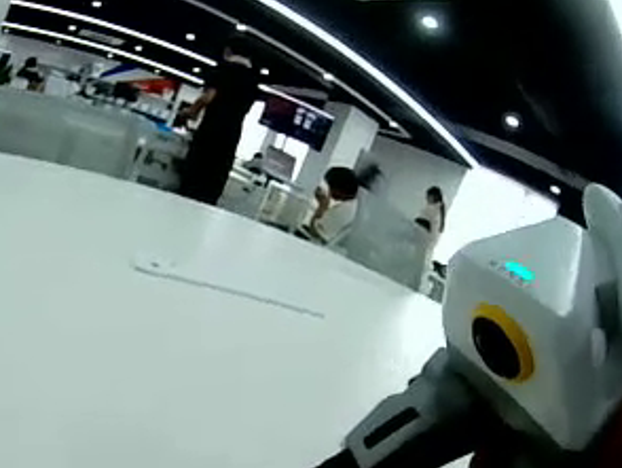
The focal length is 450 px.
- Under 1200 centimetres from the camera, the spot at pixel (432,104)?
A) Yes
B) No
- A) Yes
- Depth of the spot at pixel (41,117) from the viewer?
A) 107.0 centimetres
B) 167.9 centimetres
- A) 107.0 centimetres
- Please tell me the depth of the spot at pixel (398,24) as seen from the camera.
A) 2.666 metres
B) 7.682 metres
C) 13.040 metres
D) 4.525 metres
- D) 4.525 metres
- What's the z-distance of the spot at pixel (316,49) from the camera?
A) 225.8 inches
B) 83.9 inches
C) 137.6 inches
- A) 225.8 inches
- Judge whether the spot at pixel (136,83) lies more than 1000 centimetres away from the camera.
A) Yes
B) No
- B) No
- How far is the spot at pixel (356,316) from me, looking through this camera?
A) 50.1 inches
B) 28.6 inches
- B) 28.6 inches
